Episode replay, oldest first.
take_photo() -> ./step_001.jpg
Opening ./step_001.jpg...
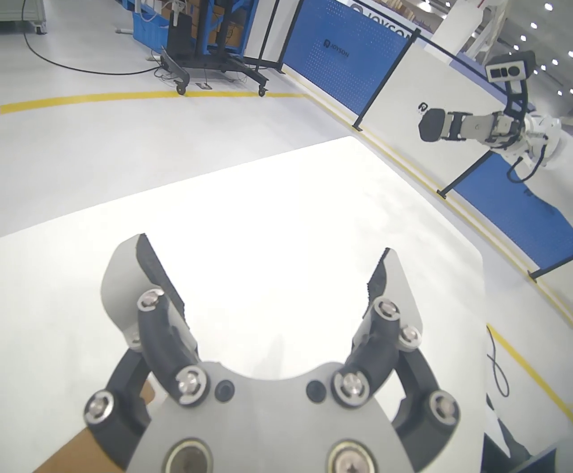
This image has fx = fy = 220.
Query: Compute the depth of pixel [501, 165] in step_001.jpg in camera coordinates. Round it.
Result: approximately 2.2 metres
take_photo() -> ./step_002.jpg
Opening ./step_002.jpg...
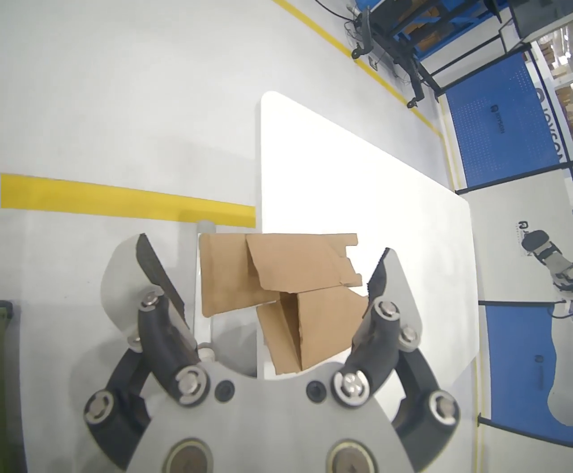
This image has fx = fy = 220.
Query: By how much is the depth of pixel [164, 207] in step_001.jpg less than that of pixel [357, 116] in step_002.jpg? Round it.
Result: 1.3 metres
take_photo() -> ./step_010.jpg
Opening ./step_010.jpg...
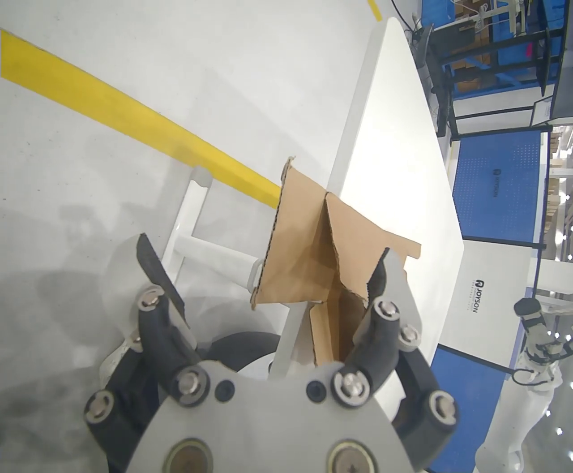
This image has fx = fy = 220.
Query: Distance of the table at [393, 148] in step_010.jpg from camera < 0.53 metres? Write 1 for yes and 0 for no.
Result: 1
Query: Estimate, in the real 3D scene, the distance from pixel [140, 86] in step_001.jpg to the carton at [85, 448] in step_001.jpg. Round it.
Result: approximately 2.2 metres
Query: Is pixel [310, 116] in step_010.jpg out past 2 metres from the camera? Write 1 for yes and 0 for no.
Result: 0
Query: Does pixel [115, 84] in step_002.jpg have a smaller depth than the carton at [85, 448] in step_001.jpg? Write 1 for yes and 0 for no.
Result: 0
